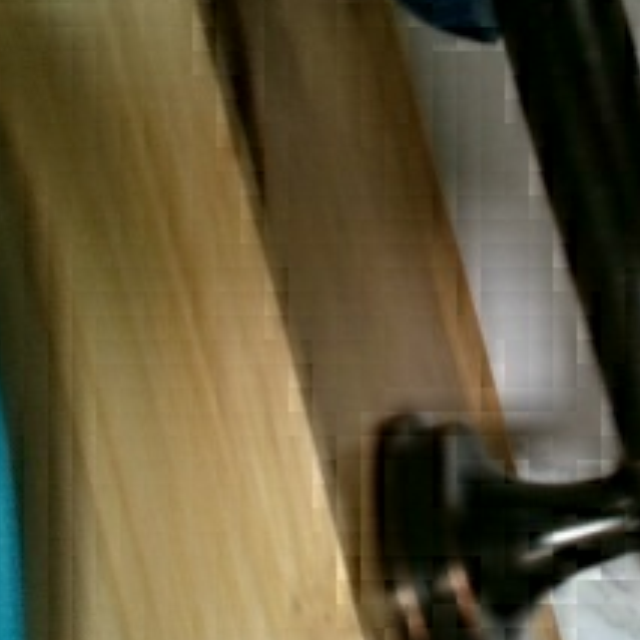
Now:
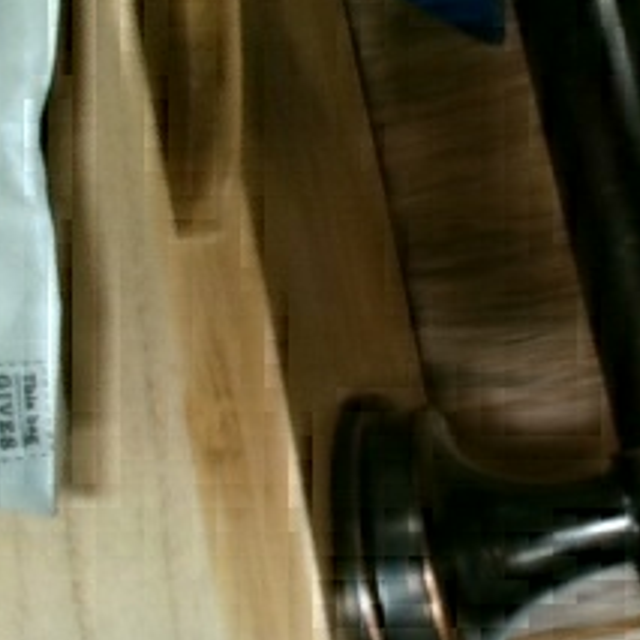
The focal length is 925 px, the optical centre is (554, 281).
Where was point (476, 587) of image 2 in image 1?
moved
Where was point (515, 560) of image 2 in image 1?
moved
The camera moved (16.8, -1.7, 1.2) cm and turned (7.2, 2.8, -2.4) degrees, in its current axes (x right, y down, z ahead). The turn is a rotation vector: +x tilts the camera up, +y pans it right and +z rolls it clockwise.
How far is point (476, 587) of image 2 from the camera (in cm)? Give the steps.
Same point in image 1: it moved, so can't triangulate
Estimated depth ≈ 13.8 cm
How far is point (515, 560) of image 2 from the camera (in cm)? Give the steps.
Same point in image 1: it moved, so can't triangulate
Estimated depth ≈ 13.8 cm
